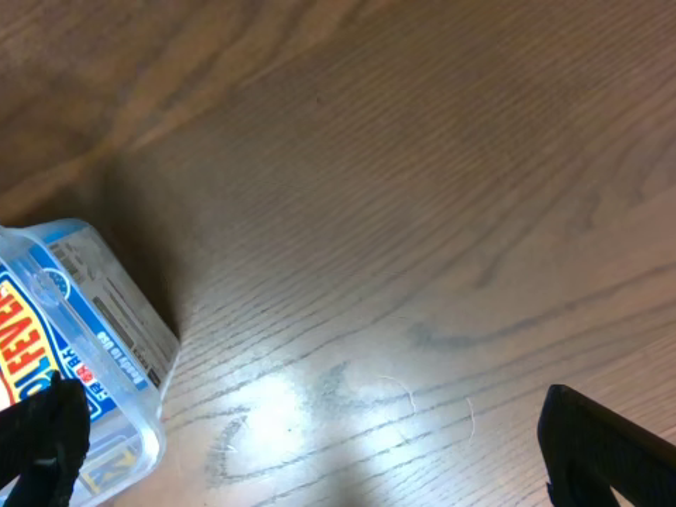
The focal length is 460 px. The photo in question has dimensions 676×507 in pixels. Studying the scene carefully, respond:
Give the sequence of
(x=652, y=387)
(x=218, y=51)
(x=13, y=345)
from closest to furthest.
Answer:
(x=13, y=345)
(x=218, y=51)
(x=652, y=387)

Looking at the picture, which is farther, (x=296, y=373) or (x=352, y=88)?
(x=296, y=373)

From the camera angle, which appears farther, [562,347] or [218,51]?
[562,347]

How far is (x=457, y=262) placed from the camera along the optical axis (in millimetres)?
297

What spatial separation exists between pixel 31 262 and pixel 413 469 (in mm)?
279

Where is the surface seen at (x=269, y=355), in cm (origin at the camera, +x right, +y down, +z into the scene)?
(-4.5, 6.7, 29.8)

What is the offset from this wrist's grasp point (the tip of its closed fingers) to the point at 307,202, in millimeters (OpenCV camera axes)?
(-13, -66, 183)

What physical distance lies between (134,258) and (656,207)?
1.089 ft

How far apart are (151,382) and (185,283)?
7.7 cm

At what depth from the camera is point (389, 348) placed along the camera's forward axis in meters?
0.306

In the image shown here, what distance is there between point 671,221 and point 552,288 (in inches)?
3.38

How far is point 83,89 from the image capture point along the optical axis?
0.248 meters

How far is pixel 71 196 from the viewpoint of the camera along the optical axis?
261 mm

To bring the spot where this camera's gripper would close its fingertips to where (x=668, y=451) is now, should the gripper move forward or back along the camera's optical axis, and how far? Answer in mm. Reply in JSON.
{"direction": "back", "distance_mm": 26}

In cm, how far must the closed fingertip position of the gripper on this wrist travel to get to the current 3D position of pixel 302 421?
23.3

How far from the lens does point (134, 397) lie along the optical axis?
195mm

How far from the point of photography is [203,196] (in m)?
0.270

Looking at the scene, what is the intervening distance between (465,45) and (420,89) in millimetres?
35

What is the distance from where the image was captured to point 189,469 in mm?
312

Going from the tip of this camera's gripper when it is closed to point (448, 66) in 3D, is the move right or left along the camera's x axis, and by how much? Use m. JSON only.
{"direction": "right", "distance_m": 0.069}

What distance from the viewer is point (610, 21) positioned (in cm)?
27.2

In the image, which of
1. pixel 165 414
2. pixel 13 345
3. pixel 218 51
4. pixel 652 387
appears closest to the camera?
pixel 13 345

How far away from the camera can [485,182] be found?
28.6 cm

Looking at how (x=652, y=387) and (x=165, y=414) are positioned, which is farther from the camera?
(x=652, y=387)

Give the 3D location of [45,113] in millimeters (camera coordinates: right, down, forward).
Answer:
(-167, -80, 249)

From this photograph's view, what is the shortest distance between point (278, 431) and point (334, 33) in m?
0.256

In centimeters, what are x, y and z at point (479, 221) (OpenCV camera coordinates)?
(8.8, -2.0, 29.2)
